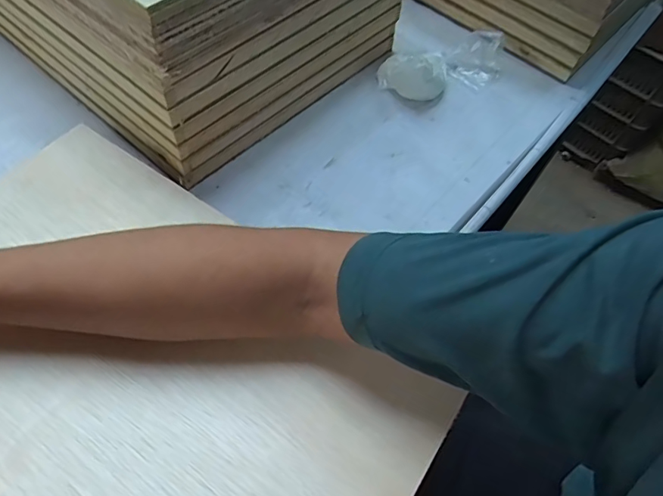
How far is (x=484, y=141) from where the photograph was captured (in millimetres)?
496

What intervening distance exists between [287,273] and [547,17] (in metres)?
0.442

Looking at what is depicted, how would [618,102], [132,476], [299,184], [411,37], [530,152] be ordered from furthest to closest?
1. [618,102]
2. [411,37]
3. [530,152]
4. [299,184]
5. [132,476]

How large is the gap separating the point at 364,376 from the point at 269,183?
20.3cm

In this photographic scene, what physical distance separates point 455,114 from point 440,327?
326 mm

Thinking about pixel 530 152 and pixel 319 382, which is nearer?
pixel 319 382

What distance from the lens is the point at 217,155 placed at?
439 mm

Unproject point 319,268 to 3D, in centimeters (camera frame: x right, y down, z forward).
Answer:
(-0.7, 1.2, 28.5)

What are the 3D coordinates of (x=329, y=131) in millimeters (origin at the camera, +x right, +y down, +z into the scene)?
(-2, -116, 487)

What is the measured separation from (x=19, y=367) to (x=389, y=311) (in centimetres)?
24.7

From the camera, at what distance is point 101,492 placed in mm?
287

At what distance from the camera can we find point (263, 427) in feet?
1.029

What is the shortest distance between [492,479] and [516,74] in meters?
0.436

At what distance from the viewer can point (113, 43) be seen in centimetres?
35.8

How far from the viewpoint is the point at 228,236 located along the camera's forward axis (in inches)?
11.85

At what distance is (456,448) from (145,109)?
414 millimetres

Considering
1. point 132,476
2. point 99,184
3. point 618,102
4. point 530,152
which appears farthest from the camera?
point 618,102

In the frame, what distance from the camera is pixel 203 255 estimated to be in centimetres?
28.9

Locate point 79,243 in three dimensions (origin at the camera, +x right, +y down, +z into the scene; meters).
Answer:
(-0.157, -0.003, 0.308)

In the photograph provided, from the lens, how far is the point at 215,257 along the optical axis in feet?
0.944

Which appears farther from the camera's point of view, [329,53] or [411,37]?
[411,37]

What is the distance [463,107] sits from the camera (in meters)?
0.523

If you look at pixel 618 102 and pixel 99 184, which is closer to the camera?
pixel 99 184
